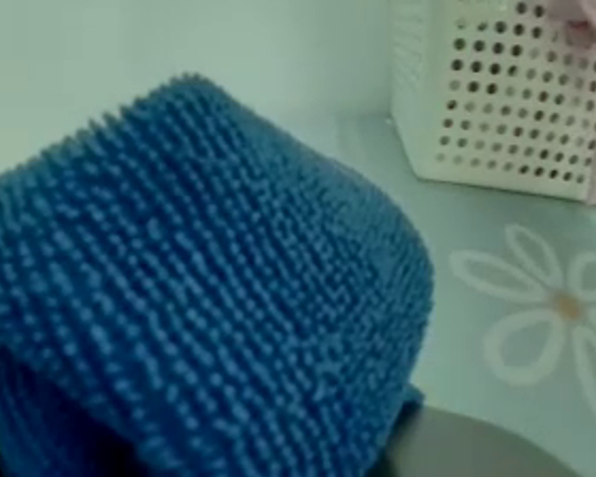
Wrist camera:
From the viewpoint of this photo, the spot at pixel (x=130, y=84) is 0.447m away.
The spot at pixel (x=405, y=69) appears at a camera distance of 0.346m.
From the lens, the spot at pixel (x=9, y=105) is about 0.389m away.
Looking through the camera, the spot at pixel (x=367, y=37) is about 0.439m away.
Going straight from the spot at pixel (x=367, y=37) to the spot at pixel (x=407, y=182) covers 0.262m.
